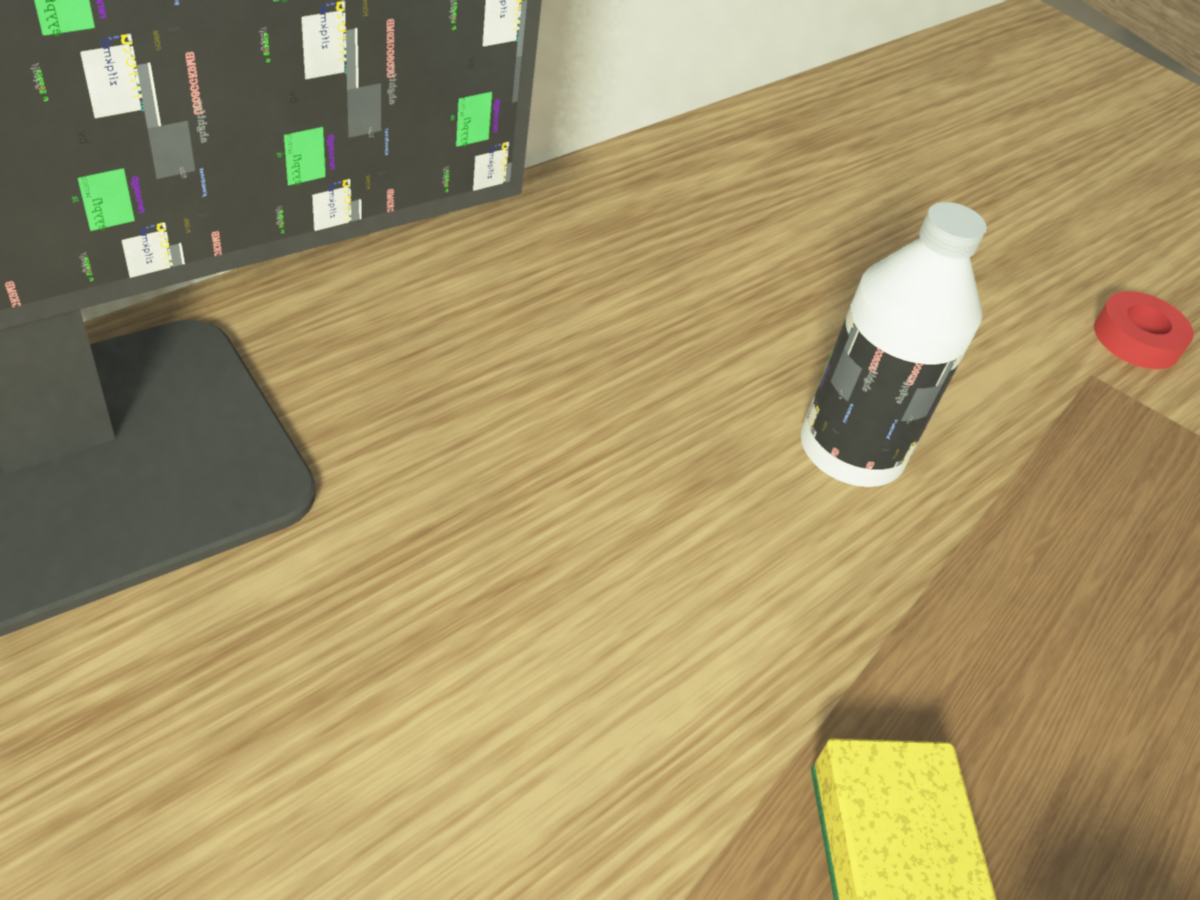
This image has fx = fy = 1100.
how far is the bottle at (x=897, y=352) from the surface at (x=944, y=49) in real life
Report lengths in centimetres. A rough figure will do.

The surface at (x=944, y=49) and the bottle at (x=897, y=352) are 62 centimetres apart.

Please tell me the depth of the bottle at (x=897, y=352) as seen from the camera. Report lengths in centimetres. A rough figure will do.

From where the picture was taken, the bottle at (x=897, y=352) is about 58 centimetres away.

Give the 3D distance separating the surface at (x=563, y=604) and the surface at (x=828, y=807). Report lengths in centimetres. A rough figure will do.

The vector from the surface at (x=563, y=604) to the surface at (x=828, y=807) has a length of 16 centimetres.

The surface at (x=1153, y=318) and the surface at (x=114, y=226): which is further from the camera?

Of the pair the surface at (x=1153, y=318) and the surface at (x=114, y=226), the one farther out is the surface at (x=1153, y=318).

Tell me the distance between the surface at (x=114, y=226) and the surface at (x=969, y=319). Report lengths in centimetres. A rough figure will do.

Going straight from the surface at (x=114, y=226) to the surface at (x=969, y=319) covers 42 centimetres.

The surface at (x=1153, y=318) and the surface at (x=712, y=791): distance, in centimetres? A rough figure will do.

The estimated distance from the surface at (x=712, y=791) to the surface at (x=1153, y=318) is 52 centimetres.

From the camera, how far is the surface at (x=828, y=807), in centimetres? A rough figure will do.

The surface at (x=828, y=807) is at a depth of 50 centimetres.

